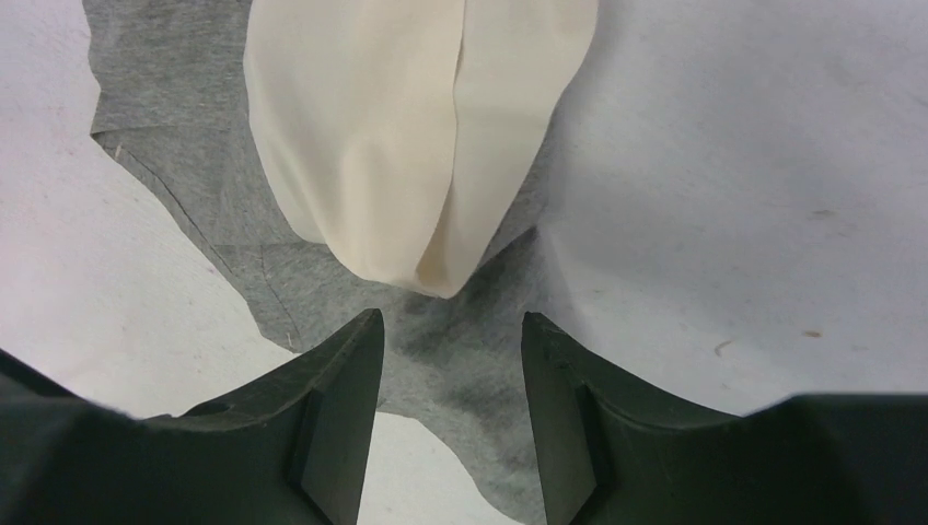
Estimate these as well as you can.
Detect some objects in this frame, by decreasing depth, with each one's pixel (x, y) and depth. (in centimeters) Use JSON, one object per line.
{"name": "gray cloth", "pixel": [172, 108], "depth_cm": 19.0}
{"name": "cream cloth", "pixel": [397, 137], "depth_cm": 14.8}

